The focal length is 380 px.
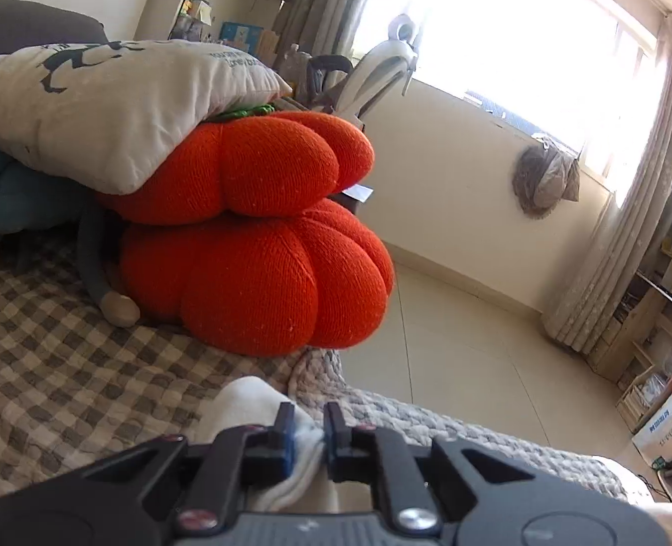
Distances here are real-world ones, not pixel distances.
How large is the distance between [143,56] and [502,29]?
7.450 feet

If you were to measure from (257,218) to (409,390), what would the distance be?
35.94 inches

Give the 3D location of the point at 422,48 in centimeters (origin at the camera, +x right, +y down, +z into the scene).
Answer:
(52.7, -133.2, 188.9)

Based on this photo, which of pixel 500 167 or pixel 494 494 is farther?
pixel 500 167

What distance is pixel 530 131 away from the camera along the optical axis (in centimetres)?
197.4

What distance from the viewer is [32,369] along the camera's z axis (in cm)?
24.4

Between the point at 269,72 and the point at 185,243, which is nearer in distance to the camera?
the point at 185,243

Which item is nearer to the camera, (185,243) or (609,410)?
(185,243)

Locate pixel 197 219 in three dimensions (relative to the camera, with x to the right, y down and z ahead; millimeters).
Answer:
(-142, -59, 369)

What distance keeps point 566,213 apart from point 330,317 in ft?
7.440

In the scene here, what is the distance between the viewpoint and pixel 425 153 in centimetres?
206.0

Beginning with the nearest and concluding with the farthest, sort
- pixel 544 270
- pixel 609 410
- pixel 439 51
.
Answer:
1. pixel 609 410
2. pixel 439 51
3. pixel 544 270

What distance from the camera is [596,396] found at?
1666 millimetres

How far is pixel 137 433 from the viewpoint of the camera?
24.7 centimetres

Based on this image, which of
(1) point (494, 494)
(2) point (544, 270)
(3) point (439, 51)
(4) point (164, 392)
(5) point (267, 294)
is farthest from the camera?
(2) point (544, 270)

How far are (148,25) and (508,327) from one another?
2.222m

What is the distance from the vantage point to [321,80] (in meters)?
1.159

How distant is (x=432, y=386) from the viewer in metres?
1.213

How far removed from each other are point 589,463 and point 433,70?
212.6 cm

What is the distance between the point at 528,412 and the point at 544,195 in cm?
128.7

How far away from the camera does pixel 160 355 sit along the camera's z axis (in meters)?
0.331

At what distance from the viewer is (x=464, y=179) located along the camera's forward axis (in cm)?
208.4

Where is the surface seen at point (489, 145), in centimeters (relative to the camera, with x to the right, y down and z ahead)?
(90.4, -77.0, 200.0)
